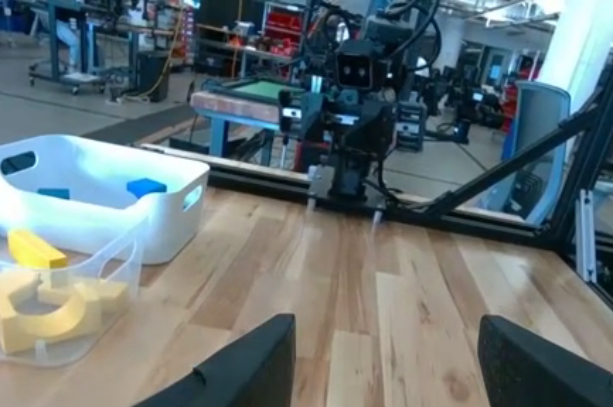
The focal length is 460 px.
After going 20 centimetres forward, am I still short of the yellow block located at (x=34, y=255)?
yes
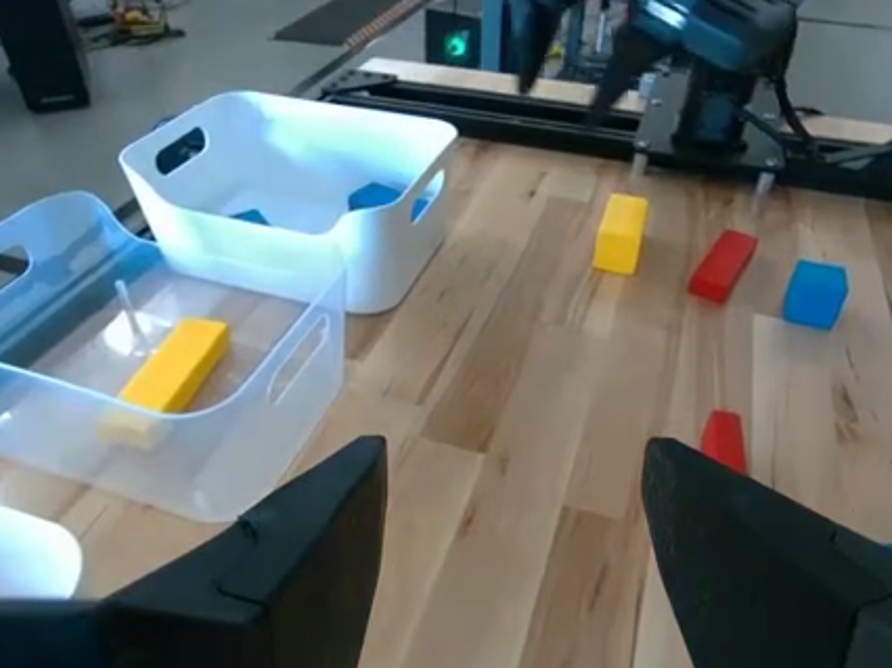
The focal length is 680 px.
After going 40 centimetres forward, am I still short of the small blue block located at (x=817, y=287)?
no
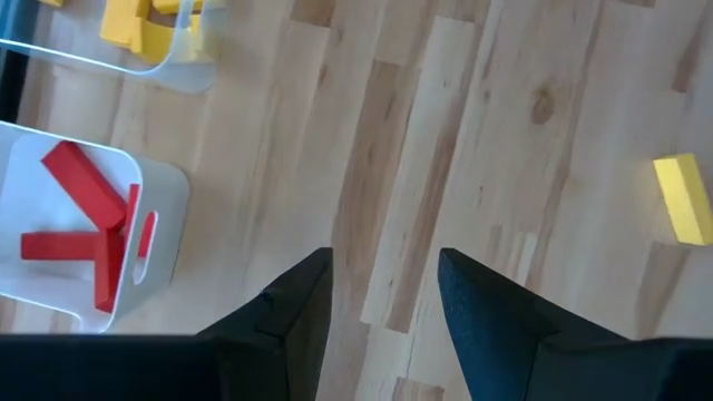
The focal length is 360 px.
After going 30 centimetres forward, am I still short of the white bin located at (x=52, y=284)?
no
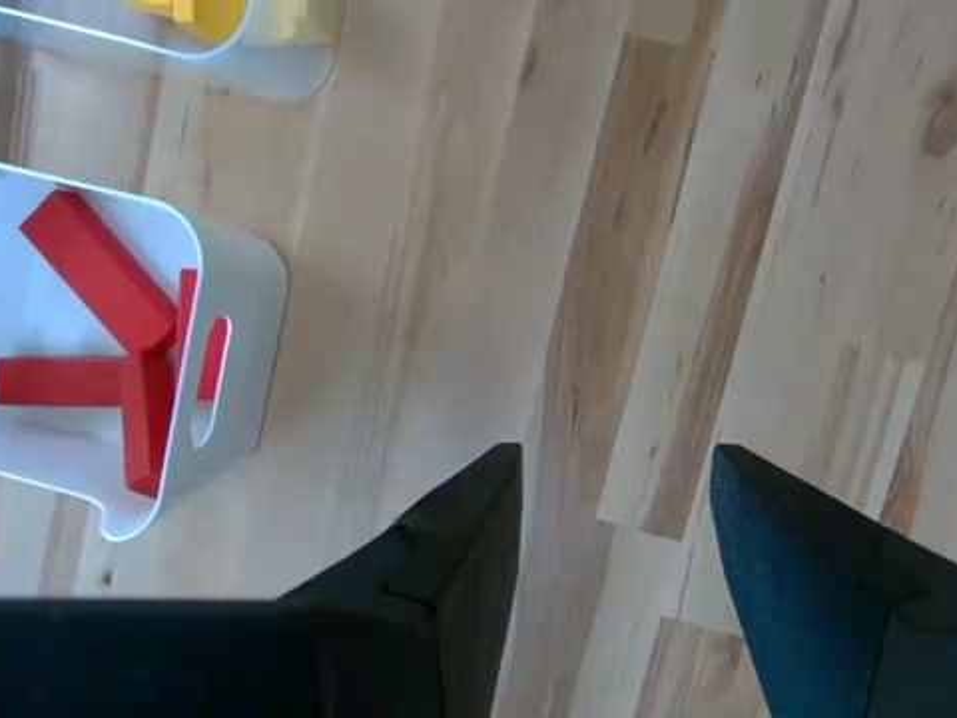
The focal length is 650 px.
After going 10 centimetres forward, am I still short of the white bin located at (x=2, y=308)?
yes
